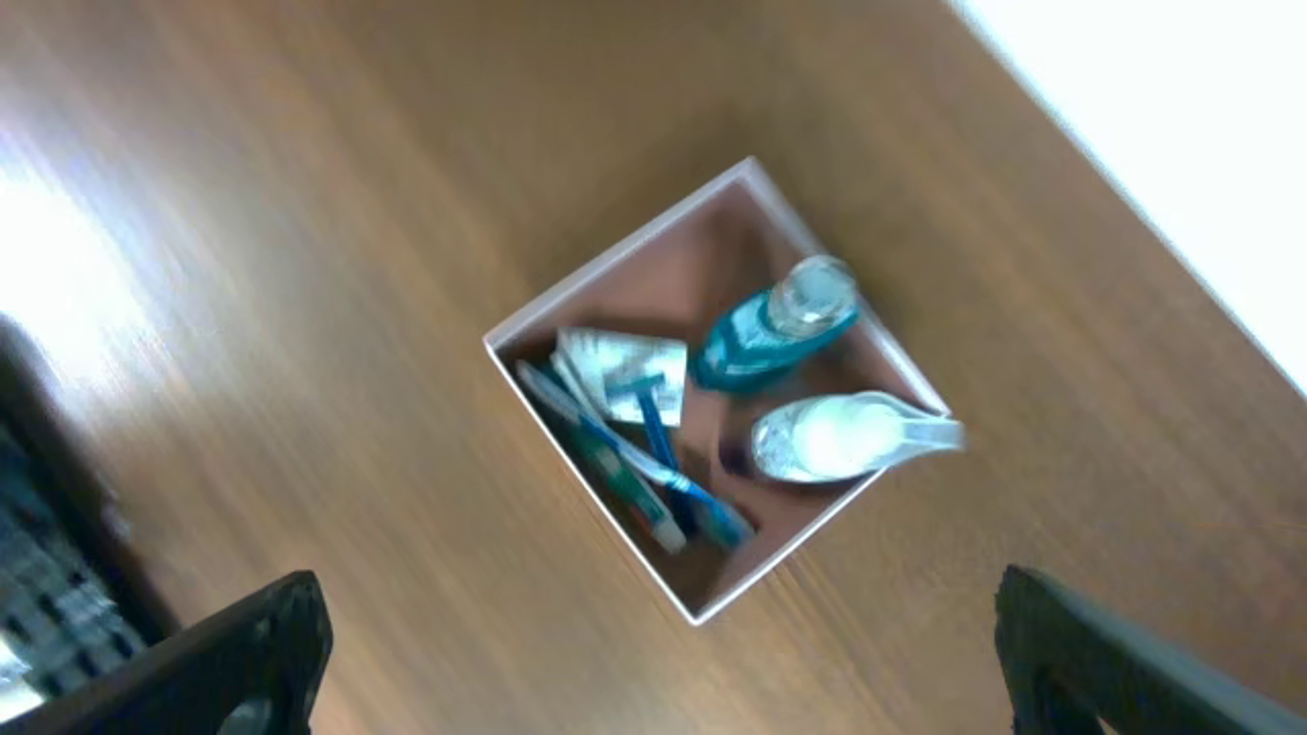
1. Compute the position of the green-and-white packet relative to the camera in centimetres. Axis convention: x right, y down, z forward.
(-1.7, 0.2, 43.4)
